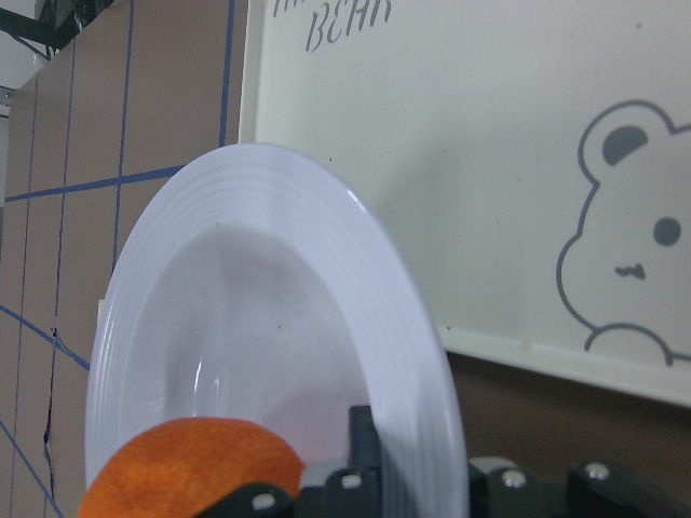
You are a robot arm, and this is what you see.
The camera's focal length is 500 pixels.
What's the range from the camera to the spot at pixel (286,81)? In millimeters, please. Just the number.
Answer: 367
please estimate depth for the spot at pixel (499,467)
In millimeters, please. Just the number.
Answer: 114
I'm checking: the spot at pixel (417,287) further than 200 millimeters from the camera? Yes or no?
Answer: No
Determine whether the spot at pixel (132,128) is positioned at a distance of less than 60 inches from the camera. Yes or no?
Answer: Yes
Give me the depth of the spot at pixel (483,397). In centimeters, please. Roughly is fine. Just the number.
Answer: 25
